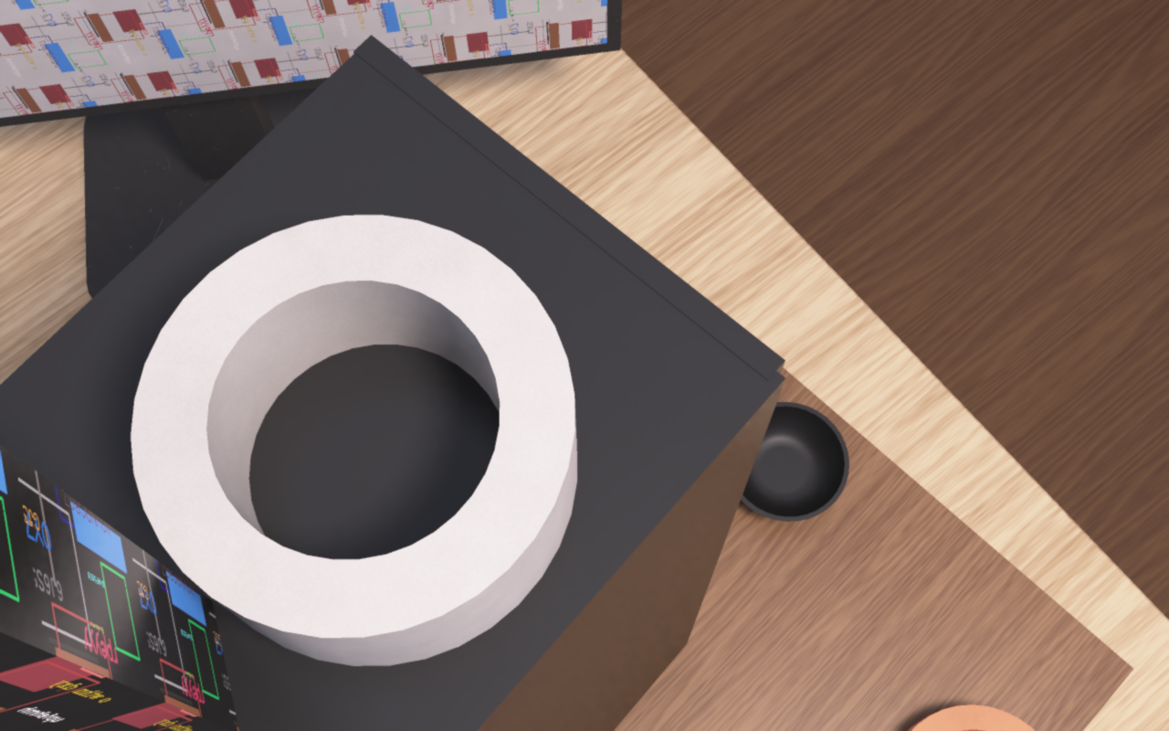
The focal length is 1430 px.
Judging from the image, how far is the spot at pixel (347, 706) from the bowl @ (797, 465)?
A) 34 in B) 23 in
B
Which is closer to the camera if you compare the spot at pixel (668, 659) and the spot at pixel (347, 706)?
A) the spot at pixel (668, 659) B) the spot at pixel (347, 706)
B
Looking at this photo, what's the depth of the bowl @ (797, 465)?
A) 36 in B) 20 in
A
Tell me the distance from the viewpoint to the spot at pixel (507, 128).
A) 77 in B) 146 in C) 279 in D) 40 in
D
